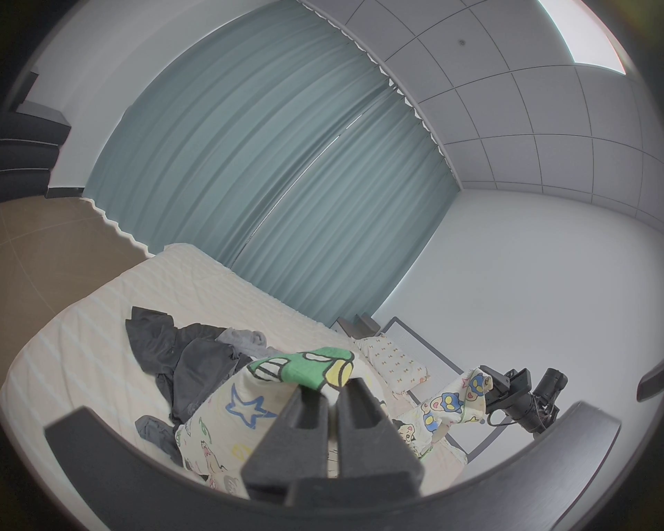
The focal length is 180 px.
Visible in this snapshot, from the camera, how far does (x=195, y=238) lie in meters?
1.214

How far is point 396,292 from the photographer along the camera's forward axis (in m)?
2.100

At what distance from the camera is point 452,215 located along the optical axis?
2.058m

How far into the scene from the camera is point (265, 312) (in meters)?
1.029

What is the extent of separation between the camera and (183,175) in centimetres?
104.5

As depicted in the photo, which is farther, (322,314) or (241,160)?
(322,314)

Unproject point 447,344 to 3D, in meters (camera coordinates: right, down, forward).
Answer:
(1.026, 0.698, 1.320)

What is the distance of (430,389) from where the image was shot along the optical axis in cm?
118.2

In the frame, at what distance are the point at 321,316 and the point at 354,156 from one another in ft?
5.342

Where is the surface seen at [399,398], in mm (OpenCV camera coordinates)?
(518, 997, 1098)

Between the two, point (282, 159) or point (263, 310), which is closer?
point (263, 310)

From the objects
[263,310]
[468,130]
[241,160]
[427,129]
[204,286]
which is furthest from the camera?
[427,129]

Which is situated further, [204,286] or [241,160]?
[241,160]

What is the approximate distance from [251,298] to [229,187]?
87.8 centimetres

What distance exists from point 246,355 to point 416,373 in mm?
1354

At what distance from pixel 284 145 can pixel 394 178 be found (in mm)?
1144

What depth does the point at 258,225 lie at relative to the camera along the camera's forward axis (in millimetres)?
1376

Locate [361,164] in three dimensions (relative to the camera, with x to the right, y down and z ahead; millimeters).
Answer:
(288, -958, 1542)

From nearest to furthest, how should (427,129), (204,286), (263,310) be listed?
(204,286), (263,310), (427,129)

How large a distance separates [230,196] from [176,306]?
1.004 meters

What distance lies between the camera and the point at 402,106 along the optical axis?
1.498 metres

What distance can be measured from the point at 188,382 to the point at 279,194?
1375mm

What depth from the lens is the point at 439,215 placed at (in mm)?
2118
